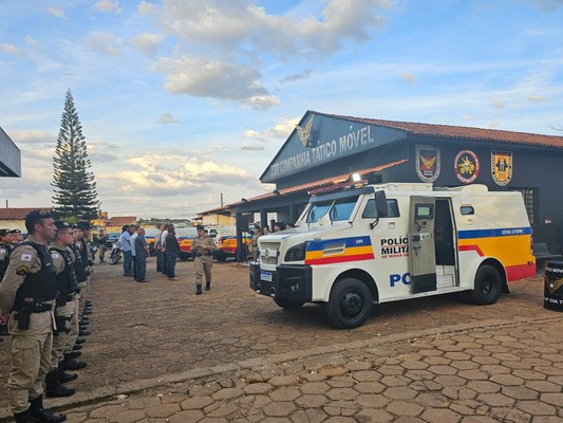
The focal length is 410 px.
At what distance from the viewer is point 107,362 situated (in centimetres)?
540

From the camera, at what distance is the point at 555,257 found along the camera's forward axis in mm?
14325

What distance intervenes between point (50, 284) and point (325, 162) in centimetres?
1493

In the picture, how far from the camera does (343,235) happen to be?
6.59 m

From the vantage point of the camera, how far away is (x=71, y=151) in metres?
42.5

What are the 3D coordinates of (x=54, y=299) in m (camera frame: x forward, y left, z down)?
(4.09, 2.24, 0.87)

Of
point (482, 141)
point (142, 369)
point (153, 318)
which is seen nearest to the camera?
point (142, 369)

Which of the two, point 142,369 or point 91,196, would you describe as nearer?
point 142,369

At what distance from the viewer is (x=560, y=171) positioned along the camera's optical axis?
15015mm

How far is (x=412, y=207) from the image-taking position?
23.8 ft

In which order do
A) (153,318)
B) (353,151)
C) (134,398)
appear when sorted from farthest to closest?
(353,151) > (153,318) > (134,398)

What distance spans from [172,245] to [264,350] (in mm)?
8825

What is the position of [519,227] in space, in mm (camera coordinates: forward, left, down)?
(8522, -5072, 349)

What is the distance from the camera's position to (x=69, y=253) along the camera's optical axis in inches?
204

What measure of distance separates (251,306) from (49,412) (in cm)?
515

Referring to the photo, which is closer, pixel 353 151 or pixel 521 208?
pixel 521 208

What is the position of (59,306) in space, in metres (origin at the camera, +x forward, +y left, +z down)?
(4.81, 2.58, 1.10)

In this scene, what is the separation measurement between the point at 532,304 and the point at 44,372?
27.2 feet

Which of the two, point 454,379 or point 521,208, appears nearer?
point 454,379

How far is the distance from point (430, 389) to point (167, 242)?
35.8 feet

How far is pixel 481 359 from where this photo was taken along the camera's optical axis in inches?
193

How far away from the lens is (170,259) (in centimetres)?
1387

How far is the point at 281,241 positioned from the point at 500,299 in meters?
5.18
